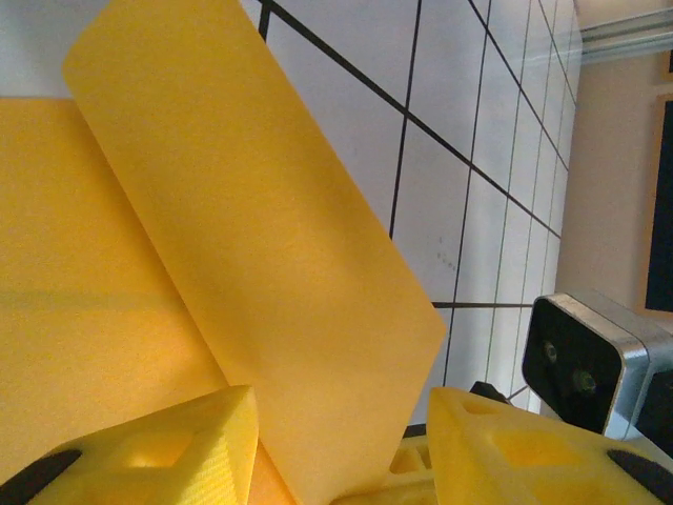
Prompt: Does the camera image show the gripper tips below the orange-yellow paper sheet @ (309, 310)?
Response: Yes.

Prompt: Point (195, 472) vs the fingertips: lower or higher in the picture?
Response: In the picture, point (195, 472) appears lower than the fingertips.

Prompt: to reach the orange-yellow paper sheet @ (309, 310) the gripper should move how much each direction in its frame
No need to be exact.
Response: About 1 cm to the left, 1 cm up and 2 cm forward.

